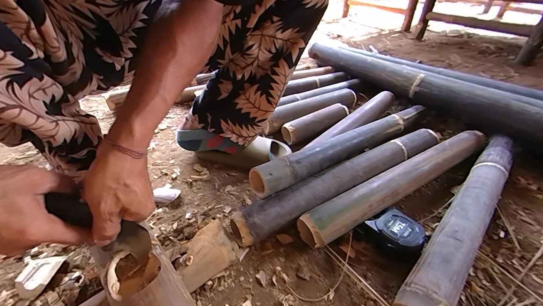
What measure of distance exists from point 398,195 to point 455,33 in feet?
5.510

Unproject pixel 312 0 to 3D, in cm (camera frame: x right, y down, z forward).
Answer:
(7.1, -26.0, 41.0)

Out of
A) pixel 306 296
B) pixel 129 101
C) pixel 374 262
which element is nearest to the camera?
pixel 129 101

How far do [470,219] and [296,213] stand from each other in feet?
0.926

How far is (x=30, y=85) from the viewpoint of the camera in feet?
0.713

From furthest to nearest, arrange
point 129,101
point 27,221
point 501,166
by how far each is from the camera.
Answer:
point 501,166, point 129,101, point 27,221

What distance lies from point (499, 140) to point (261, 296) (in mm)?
657

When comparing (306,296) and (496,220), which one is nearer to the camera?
(306,296)

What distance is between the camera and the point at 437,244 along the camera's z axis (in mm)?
368

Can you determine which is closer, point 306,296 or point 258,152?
point 306,296

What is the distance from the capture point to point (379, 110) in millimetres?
694

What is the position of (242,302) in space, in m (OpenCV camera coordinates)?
(-0.041, 0.212, 0.341)

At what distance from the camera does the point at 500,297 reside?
35.7 cm

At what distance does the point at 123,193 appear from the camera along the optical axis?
0.243 meters

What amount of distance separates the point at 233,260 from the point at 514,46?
169.4cm

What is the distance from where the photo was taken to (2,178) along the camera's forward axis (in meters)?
0.205

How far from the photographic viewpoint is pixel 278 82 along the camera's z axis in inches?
18.93

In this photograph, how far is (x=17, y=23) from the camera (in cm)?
18.1

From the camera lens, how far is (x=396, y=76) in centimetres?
74.7

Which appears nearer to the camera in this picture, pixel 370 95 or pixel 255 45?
pixel 255 45

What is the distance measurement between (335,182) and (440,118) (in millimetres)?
512

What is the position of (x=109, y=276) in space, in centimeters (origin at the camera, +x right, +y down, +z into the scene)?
(-18.9, 14.4, 28.2)

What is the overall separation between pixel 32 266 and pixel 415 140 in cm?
76.1
